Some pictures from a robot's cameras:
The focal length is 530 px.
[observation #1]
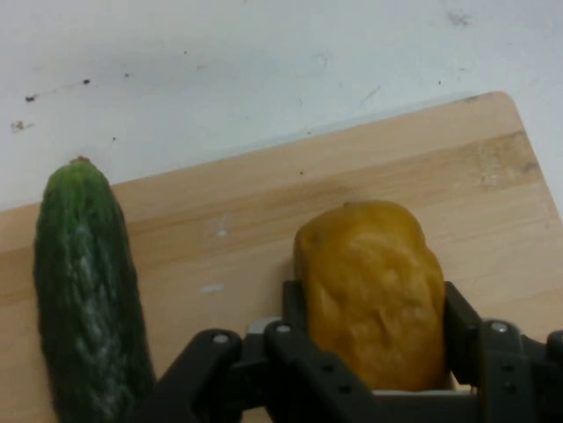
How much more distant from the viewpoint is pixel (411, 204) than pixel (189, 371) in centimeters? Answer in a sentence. The gap is 9.5 centimeters.
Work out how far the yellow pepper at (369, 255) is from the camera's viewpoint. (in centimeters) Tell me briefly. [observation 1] 15.9 centimeters from the camera.
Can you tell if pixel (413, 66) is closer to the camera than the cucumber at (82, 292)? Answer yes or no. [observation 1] no
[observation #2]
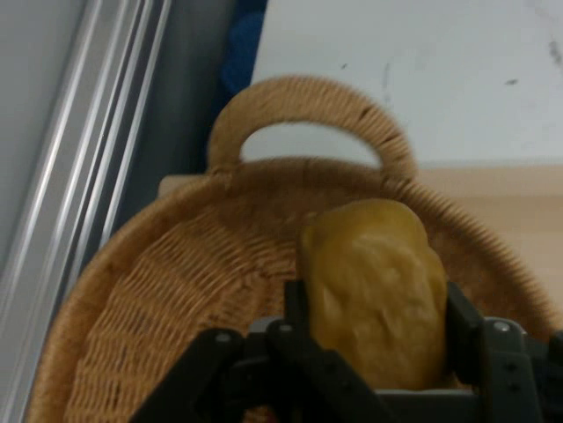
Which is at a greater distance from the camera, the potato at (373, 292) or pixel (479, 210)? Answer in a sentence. It would be pixel (479, 210).
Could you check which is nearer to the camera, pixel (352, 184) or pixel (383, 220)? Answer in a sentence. Pixel (383, 220) is nearer.
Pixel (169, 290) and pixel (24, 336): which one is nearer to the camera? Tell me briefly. Pixel (169, 290), by the look of it.
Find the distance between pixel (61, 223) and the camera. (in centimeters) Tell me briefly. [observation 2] Looks like 44.1 centimeters.
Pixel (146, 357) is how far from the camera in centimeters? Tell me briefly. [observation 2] 30.7 centimeters from the camera.
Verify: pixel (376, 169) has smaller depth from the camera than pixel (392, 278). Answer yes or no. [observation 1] no
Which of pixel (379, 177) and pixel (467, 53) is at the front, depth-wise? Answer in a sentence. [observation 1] Pixel (379, 177) is closer.
